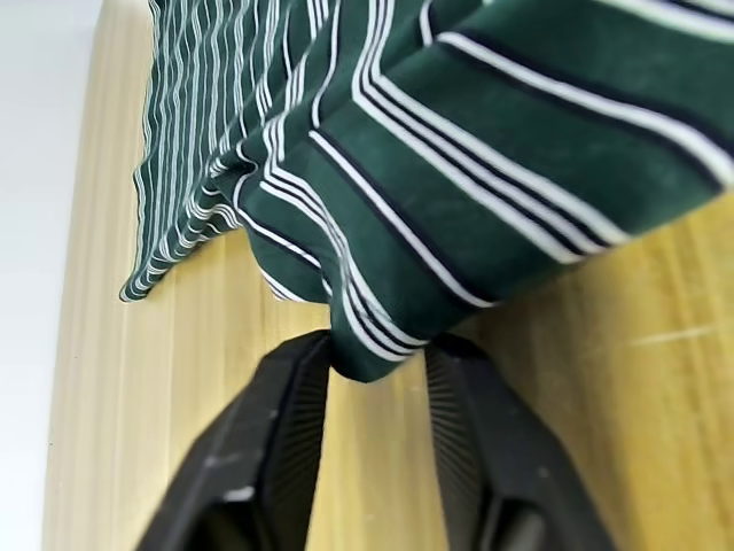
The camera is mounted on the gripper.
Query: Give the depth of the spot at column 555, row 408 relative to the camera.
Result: Looks like 0.080 m.
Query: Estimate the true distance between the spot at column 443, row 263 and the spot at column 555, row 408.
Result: Looks like 0.044 m.
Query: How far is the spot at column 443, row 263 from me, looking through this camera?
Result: 0.070 m from the camera.
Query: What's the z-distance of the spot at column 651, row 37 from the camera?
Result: Roughly 0.052 m from the viewpoint.
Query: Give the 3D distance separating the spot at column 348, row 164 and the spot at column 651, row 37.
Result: They're about 0.059 m apart.
